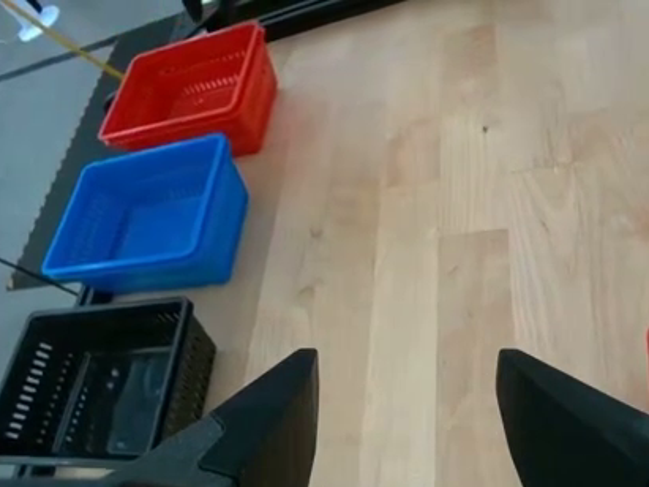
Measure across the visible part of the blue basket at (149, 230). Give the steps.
Physical size ≈ 15.4 cm
Edges: (61, 224), (246, 206)
Size in pixels = √((246 - 61)² + (224 - 206)²) = 186 px
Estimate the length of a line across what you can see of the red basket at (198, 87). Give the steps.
Physical size ≈ 15.7 cm
Edges: (122, 83), (275, 89)
Size in pixels = √((275 - 122)² + (89 - 83)²) = 153 px
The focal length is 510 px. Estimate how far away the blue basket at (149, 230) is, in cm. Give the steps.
Depth = focal length × physical size / size in pixels = 510 × 15.4 / 186 = 42.2 cm
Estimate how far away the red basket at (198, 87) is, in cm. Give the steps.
Depth = focal length × physical size / size in pixels = 510 × 15.7 / 153 = 52.3 cm
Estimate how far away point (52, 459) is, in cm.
31.9
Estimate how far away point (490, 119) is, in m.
0.396
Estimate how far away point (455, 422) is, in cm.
30.0
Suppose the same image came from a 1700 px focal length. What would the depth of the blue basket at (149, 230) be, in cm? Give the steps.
Depth = focal length × physical size / size in pixels = 1700 × 15.4 / 186 = 140.8 cm
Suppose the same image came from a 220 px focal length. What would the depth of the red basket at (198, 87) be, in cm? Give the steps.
Depth = focal length × physical size / size in pixels = 220 × 15.7 / 153 = 22.6 cm
